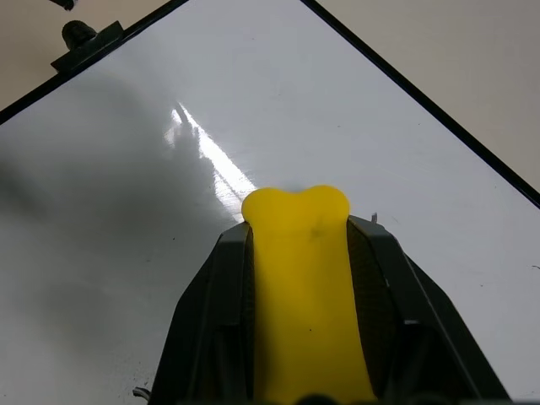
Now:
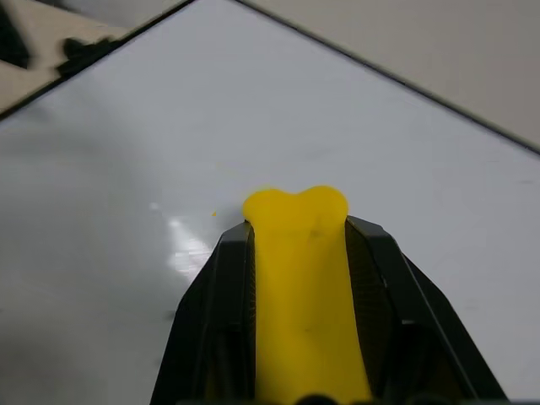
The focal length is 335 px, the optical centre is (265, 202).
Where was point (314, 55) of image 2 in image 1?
[373, 65]
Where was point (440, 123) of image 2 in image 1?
[515, 197]
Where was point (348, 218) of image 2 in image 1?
on the gripper
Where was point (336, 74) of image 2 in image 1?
[395, 100]
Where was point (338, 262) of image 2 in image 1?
moved
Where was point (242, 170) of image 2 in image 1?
hidden
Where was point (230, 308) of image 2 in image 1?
on the gripper
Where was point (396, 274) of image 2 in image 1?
on the gripper
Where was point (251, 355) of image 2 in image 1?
on the gripper
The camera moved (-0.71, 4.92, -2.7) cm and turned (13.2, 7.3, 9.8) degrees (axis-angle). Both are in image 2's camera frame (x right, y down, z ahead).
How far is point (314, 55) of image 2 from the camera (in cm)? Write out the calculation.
Same point in image 1: (373, 65)
Lens distortion: small
Corrected for the turn = (373, 65) rotated by (-13.2, -7.3, -9.8) degrees = (306, 140)
Parallax in y = 140 − 55 = 85 px
Pixels from centre = 140 − 202 = -62 px
Depth = (focal length × move down − pixels from centre × move ahead) / parallax = (335 × 4.92 − (-62) × (-2.7)) / 85 = (1648.2 − 167.4) / 85 = 1480.8 / 85 = 17.4 cm
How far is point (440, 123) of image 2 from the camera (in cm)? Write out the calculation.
Same point in image 1: (515, 197)
Lens distortion: small
Corrected for the turn = (515, 197) rotated by (-13.2, -7.3, -9.8) degrees = (458, 236)
Parallax in y = 236 − 123 = 113 px
Pixels from centre = 236 − 202 = 34 px
Depth = (focal length × move down − pixels from centre × move ahead) / parallax = (335 × 4.92 − 34 × (-2.7)) / 113 = (1648.2 − (-91.8)) / 113 = 1740 / 113 = 15.4 cm
